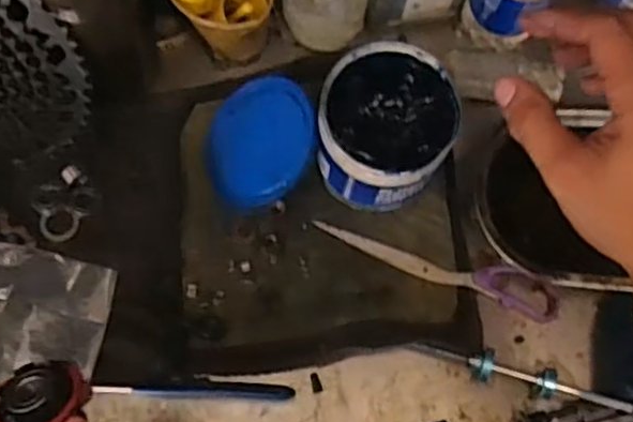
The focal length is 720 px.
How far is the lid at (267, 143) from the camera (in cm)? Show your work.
Opposite edges: (260, 77), (260, 209)
Physical size ~ 10.4 cm
Size in pixels = 209 - 77 = 132 px
Distance from the camera = focal length * physical size / size in pixels = 720 * 10.4 / 132 = 56.7 cm
